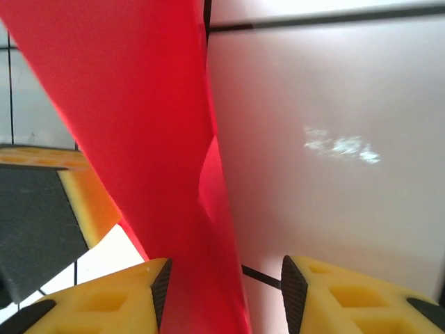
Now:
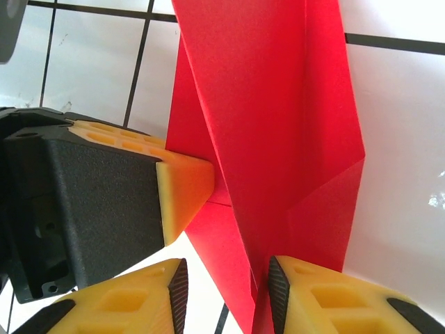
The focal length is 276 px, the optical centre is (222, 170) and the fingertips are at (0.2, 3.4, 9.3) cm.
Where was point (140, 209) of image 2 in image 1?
[53, 217]
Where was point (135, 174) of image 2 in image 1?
[39, 185]
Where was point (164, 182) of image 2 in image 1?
[72, 189]
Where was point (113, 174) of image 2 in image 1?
[17, 188]
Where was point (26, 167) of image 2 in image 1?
out of view
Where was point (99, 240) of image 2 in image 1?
[19, 251]
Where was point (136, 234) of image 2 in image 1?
[56, 241]
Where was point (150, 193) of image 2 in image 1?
[60, 200]
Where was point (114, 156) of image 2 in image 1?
[14, 171]
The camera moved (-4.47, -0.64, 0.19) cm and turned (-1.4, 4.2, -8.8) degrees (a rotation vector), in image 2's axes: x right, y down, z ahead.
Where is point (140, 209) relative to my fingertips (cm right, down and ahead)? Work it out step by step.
In image 1: (53, 217)
Lens distortion: small
Corrected for the turn = (53, 217) rotated by (1.4, -4.2, 8.8) degrees = (19, 183)
Shift in x = 19 − 140 = -121 px
Pixels from centre = 19 − 222 = -203 px
Depth = (focal length × move right − pixels from centre × move ahead) ÷ shift = (276 × (-4.47) − (-203) × 0.19) ÷ (-121) = (-1233.72 − (-38.57)) ÷ (-121) = -1195.15 ÷ (-121) = 9.9 cm
Right of the camera = (x − centre x) × depth ÷ focal length = (140 − 222) × 9.9 ÷ 276 = -2.9 cm
Down from the camera = (y − centre y) × depth ÷ focal length = (209 − 170) × 9.9 ÷ 276 = 1.4 cm
Offset = (right, down, depth) − fingertips = (-2.9, 1.4, 9.9) − (0.2, 3.4, 9.3) = (-3.1, -2.0, 0.6) cm
If I closed now, would that point be between the fingertips? maybe
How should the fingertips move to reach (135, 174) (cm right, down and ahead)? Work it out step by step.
In image 1: (39, 185)
Lens distortion: small
Corrected for the turn = (39, 185) rotated by (1.4, -4.2, 8.8) degrees = (9, 148)
Shift in x = 9 − 135 = -126 px
Pixels from centre = 9 − 222 = -213 px
Depth = (focal length × move right − pixels from centre × move ahead) ÷ shift = (276 × (-4.47) − (-213) × 0.19) ÷ (-126) = (-1233.72 − (-40.47)) ÷ (-126) = -1193.25 ÷ (-126) = 9.5 cm
Right of the camera = (x − centre x) × depth ÷ focal length = (135 − 222) × 9.5 ÷ 276 = -3.0 cm
Down from the camera = (y − centre y) × depth ÷ focal length = (174 − 170) × 9.5 ÷ 276 = 0.1 cm
Offset = (right, down, depth) − fingertips = (-3.0, 0.1, 9.5) − (0.2, 3.4, 9.3) = (-3.2, -3.3, 0.2) cm
If I closed now, would that point be between the fingertips? no
